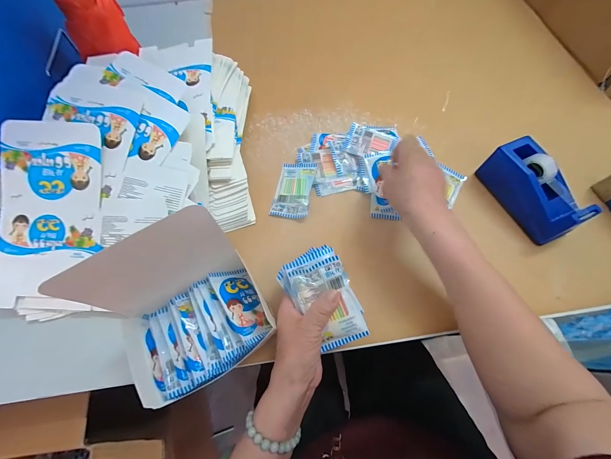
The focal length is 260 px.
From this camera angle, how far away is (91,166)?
37.5 cm

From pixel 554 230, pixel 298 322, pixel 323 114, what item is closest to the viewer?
pixel 298 322

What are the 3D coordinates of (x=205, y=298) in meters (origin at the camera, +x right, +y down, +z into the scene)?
(-0.125, 0.087, 0.330)

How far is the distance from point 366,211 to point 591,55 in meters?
0.616

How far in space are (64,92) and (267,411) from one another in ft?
1.767

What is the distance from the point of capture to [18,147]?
37.8 cm

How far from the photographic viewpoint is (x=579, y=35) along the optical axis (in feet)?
1.886

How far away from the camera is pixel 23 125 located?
1.242 feet

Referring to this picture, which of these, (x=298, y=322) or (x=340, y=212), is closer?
(x=298, y=322)

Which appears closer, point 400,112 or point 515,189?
point 515,189

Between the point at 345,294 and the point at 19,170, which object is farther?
the point at 19,170

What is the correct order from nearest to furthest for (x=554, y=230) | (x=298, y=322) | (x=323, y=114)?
(x=298, y=322) < (x=554, y=230) < (x=323, y=114)

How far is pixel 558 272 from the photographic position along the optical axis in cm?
38.7

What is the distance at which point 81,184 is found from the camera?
373 millimetres

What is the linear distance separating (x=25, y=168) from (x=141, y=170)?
16.3 cm

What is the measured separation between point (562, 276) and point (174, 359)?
54.3 centimetres

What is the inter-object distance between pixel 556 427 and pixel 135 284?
411 millimetres

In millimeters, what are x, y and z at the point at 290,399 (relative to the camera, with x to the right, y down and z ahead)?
(-16, 176, 273)

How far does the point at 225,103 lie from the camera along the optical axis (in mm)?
461

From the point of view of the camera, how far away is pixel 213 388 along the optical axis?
0.899 meters

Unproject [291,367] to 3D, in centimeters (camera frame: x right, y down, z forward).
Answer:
(-1.5, 14.5, 27.5)

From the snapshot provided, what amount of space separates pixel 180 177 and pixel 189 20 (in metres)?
0.642

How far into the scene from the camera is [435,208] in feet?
0.999
